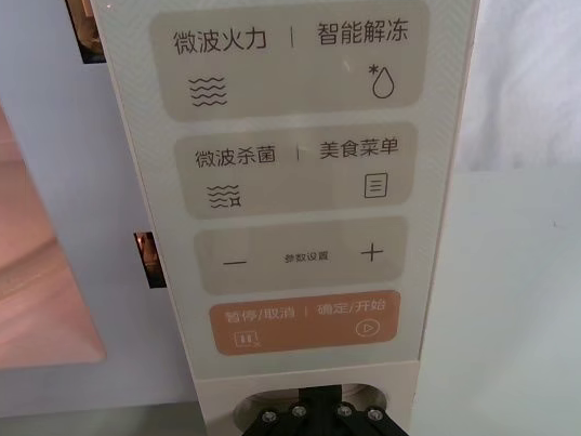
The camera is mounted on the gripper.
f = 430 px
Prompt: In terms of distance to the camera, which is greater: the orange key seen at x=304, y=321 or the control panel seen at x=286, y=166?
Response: The orange key

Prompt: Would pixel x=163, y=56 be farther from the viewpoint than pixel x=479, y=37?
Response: No

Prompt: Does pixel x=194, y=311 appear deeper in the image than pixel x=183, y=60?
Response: Yes

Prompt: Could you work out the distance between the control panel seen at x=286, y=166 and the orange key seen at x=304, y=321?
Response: About 2.1 inches

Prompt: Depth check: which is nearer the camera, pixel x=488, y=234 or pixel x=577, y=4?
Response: Pixel x=488, y=234

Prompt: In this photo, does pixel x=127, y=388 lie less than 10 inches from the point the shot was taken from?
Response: Yes

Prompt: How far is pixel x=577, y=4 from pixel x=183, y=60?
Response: About 18.7 inches

